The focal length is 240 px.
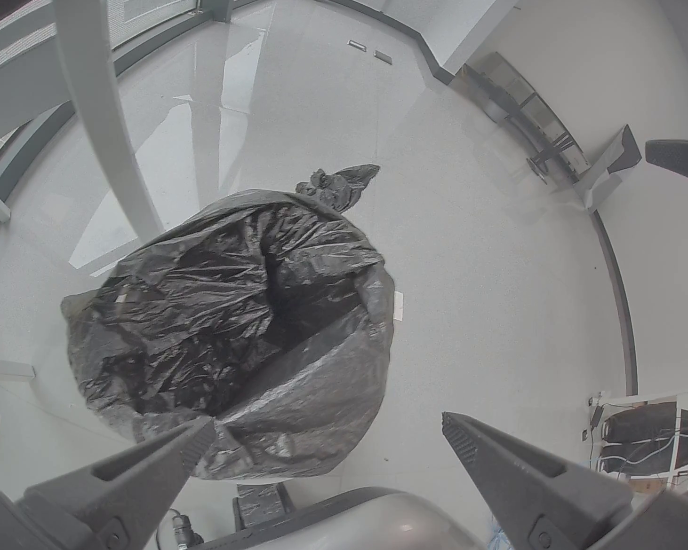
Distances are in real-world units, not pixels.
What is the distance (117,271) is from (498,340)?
865 millimetres

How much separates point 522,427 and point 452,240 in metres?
0.65

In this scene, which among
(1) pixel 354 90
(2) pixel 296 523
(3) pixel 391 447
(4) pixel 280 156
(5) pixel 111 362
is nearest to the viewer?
(5) pixel 111 362

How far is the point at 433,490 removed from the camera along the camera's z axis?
42.4 cm

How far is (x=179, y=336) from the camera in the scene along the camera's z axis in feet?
0.51

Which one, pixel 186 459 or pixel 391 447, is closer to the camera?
pixel 186 459

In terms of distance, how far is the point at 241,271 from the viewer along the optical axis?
193 mm

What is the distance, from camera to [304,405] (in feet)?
0.46

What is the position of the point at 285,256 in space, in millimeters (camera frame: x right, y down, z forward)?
(-53, -17, 220)

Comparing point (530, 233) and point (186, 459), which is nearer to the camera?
point (186, 459)

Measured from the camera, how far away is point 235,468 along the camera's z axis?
0.10 meters

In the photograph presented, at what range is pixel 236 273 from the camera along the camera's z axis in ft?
0.63

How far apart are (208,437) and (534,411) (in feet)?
3.36

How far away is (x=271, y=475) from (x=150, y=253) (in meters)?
0.17

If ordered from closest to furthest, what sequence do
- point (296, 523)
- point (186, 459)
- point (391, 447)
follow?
point (186, 459) < point (296, 523) < point (391, 447)

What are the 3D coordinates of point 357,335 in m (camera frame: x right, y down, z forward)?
(0.010, 0.041, 0.164)

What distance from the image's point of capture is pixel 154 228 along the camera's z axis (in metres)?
0.21

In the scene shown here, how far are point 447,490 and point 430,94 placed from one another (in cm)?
177.0

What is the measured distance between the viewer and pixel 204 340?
0.18m

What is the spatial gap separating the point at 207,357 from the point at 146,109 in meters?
0.73

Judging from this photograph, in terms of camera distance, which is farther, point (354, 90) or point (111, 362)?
point (354, 90)

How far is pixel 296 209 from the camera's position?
218 millimetres

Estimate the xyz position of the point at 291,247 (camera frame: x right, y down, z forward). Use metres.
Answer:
(-0.047, -0.026, 0.219)
